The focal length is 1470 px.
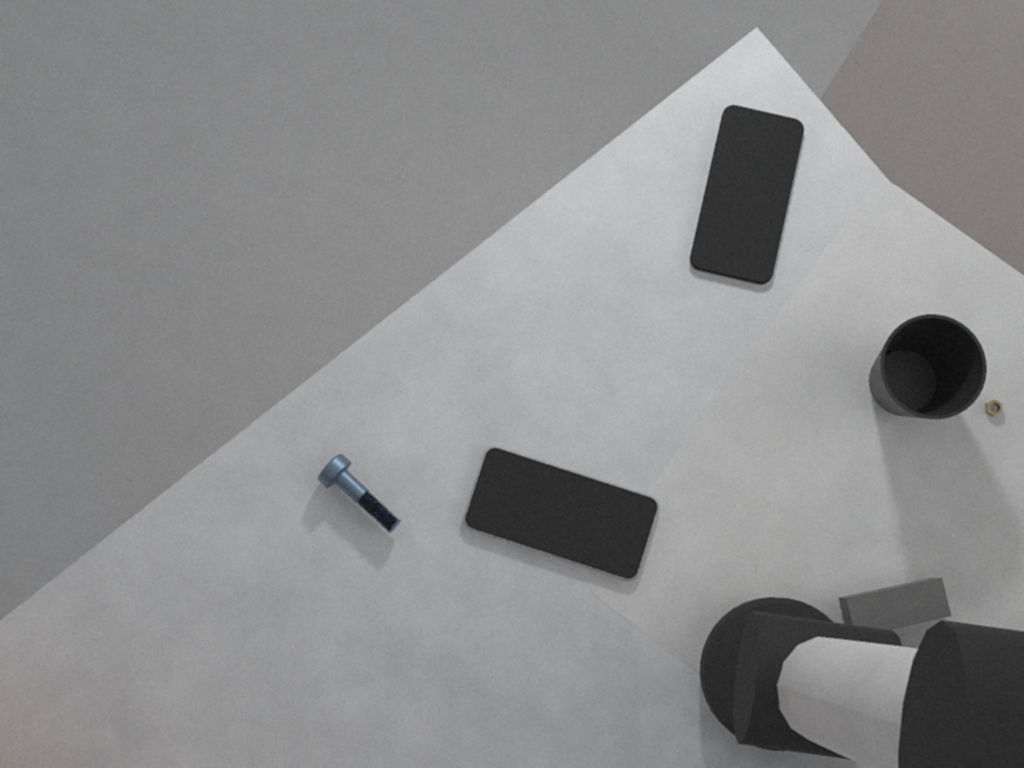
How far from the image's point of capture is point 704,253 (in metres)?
1.281

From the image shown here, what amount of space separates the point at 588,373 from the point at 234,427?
941 mm

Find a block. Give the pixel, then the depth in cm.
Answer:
(897, 605), 121.8 cm

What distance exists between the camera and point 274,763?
4.043 feet

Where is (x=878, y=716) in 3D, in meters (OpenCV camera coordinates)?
(0.184, 0.167, 0.737)

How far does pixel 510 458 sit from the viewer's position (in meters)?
1.257

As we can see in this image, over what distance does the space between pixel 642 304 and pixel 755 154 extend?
16.7cm

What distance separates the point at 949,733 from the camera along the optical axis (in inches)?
22.48

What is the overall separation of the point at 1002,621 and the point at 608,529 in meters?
0.344

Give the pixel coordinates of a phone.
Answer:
(561,513)

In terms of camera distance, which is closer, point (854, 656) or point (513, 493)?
point (854, 656)

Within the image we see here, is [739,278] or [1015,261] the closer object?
[739,278]

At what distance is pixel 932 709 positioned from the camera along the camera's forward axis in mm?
597

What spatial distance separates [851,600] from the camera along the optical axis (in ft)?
3.999

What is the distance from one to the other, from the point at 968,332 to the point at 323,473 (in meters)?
0.543

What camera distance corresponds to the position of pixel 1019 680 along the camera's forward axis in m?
0.561

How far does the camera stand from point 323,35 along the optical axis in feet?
7.115

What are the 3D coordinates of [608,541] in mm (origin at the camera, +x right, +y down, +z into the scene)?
(82, 134, 1248)
